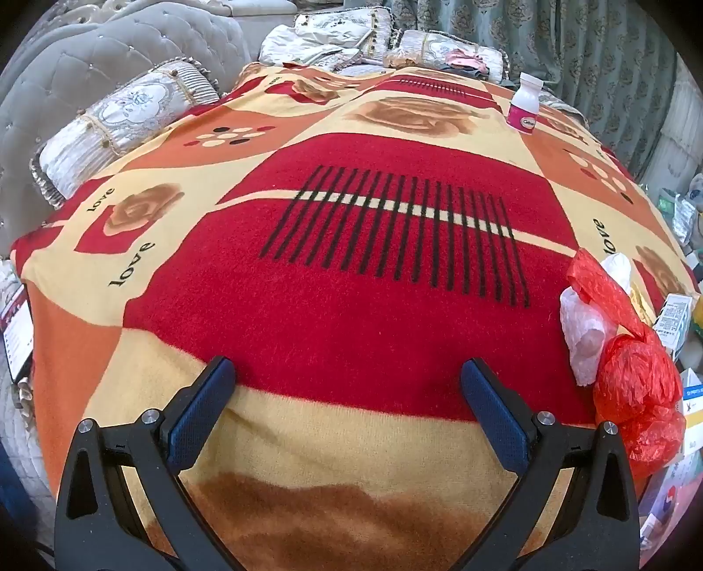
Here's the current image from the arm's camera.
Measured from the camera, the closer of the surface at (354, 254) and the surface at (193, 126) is the surface at (354, 254).
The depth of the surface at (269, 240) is sixteen centimetres.
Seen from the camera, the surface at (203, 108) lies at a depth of fifty centimetres.
